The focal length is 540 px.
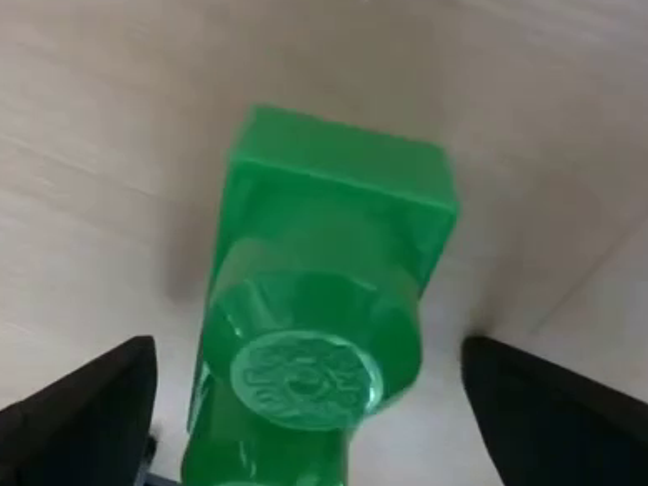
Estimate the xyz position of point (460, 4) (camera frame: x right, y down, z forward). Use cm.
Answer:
(1.7, -3.0, 7.1)

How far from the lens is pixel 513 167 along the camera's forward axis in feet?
0.27

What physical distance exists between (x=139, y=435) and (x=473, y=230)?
0.07m

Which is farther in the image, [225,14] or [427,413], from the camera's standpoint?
[427,413]

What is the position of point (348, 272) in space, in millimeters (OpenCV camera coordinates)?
(3, 4, 65)

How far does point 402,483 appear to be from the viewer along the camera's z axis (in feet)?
0.40

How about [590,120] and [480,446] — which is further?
[480,446]

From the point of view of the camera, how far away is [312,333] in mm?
63

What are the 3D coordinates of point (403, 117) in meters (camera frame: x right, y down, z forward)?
(0.011, -0.018, 0.078)

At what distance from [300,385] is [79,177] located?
50 millimetres

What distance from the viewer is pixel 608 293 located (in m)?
0.09

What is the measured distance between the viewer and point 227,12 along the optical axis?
2.82 inches

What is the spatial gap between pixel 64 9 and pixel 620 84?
0.244ft

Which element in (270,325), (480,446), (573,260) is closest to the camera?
(270,325)

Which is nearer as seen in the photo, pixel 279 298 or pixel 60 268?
pixel 279 298

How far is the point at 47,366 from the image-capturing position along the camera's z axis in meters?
0.11

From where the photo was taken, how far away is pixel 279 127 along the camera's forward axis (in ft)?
0.25

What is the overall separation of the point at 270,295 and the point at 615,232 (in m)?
0.06

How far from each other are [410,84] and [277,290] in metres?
0.03

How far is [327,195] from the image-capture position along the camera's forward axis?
0.239 ft

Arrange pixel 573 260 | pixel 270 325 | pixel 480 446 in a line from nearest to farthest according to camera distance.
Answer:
pixel 270 325, pixel 573 260, pixel 480 446

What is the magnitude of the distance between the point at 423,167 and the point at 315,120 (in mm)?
16

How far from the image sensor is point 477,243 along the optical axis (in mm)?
88
